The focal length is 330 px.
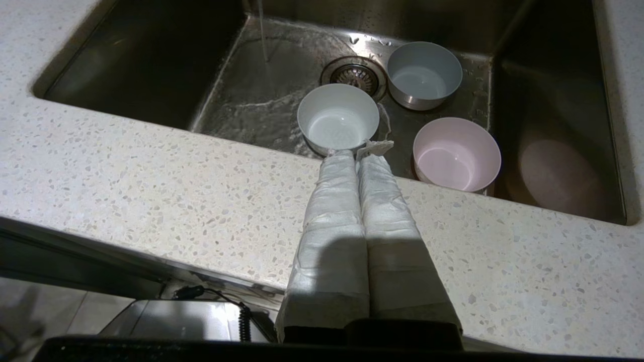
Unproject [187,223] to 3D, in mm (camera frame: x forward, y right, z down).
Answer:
(221, -93, 29)

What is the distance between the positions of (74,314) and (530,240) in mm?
1313

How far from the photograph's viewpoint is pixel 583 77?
0.333 metres

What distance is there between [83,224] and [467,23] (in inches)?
24.14

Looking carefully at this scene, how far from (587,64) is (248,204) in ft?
1.214

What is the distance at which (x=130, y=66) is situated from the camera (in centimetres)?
39.2

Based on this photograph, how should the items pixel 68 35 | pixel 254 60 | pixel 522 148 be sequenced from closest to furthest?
1. pixel 68 35
2. pixel 522 148
3. pixel 254 60

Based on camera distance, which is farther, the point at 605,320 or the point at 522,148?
the point at 522,148

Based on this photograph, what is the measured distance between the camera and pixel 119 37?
0.371 meters

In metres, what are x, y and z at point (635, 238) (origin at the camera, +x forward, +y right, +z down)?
(0.217, 0.214, 0.039)

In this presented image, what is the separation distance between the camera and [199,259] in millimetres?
212

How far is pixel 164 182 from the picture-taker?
23.2 centimetres

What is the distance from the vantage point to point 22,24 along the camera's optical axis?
1.011ft

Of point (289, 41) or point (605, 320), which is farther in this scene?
point (289, 41)

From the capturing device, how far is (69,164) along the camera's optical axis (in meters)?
0.240

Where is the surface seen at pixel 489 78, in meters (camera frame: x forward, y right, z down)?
(0.590, 0.307, -0.190)

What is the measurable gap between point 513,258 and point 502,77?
17.47 inches

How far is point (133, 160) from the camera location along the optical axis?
240 millimetres

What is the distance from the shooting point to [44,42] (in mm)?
302

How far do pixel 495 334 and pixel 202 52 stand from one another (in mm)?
548

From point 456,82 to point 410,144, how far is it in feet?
0.433

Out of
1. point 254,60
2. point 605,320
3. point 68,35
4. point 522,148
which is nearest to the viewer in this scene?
point 605,320

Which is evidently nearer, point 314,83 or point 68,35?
point 68,35
